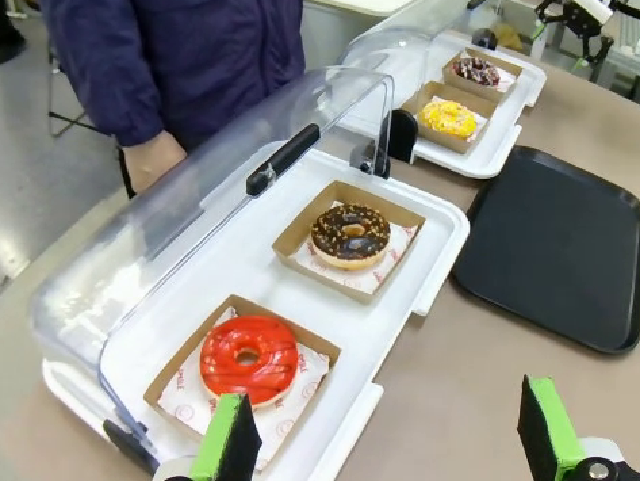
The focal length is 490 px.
**I want to know how far the spot at pixel (x=302, y=132) is from the camera.**
400 mm

**Please compare the red donut located at (x=249, y=357) and the spot at pixel (x=401, y=207) and say which is nearer to the camera.**
the red donut located at (x=249, y=357)

**Tell me the distance from the camera to the spot at pixel (x=66, y=148).**
2103 mm

**What's the spatial distance between the spot at pixel (x=83, y=367) and the red donut located at (x=249, y=357)?**
182 mm

**What's the distance from my viewpoint to the spot at pixel (x=83, y=367)?**
301 mm

**I'd like the distance from the camera to the spot at pixel (x=95, y=240).**
361 mm

**How far away from the viewer does the spot at pixel (x=295, y=91) sit?**
499 mm

